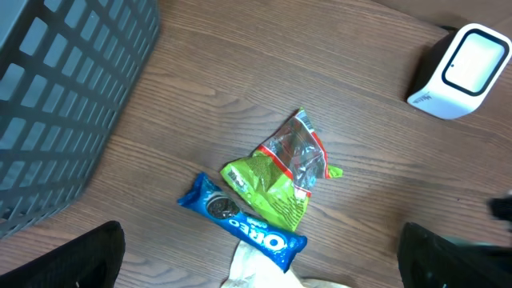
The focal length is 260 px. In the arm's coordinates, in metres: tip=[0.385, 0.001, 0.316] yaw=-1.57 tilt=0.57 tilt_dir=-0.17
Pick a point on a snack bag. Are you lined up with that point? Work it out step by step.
Snack bag: at (273, 176)
Where the gripper would land: (234, 187)
Error right in the picture ≈ 0.056 m
Error up in the picture ≈ 0.017 m
Picture right, in the arm's axes = (cos(yaw), sin(yaw)) = (cos(-1.57), sin(-1.57)) = (0.001, -1.000)
Picture up, in the arm's axes = (-sin(yaw), cos(yaw)) = (1.000, 0.001)
Move = error right × picture right + error up × picture up = 0.056 × (0.001, -1.000) + 0.017 × (1.000, 0.001) = (0.017, -0.056) m
Goal = tip + move = (0.385, 0.001) + (0.017, -0.056) = (0.402, -0.055) m
Distance to move = √(0.017² + (-0.056)²) = 0.059 m
Lined up (within 0.02 m)? 0.059 ≥ 0.02, so no
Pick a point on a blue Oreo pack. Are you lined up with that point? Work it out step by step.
Blue Oreo pack: at (280, 244)
Where the gripper would land: (234, 187)
Error right in the picture ≈ 0.068 m
Error up in the picture ≈ -0.081 m
Picture right, in the arm's axes = (cos(yaw), sin(yaw)) = (cos(-1.57), sin(-1.57)) = (0.001, -1.000)
Picture up, in the arm's axes = (-sin(yaw), cos(yaw)) = (1.000, 0.001)
Move = error right × picture right + error up × picture up = 0.068 × (0.001, -1.000) + (-0.081) × (1.000, 0.001) = (-0.081, -0.068) m
Goal = tip + move = (0.385, 0.001) + (-0.081, -0.068) = (0.304, -0.067) m
Distance to move = √((-0.081)² + (-0.068)²) = 0.106 m
Lined up (within 0.02 m)? 0.106 ≥ 0.02, so no
